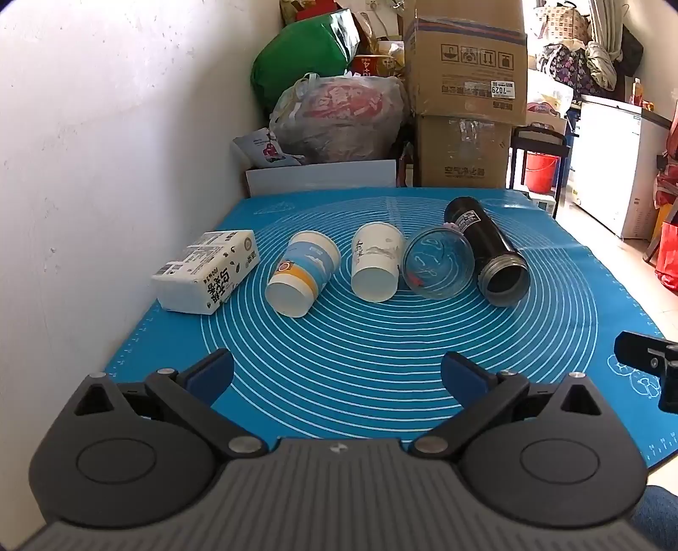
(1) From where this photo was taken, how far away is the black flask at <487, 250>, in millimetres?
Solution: 327 mm
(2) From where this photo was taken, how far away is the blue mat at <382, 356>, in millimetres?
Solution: 287 mm
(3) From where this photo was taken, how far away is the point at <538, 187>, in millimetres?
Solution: 1974 mm
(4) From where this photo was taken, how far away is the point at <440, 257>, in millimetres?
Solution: 389 mm
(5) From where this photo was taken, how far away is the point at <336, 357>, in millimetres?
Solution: 290 mm
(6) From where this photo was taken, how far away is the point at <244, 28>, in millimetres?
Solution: 669 mm
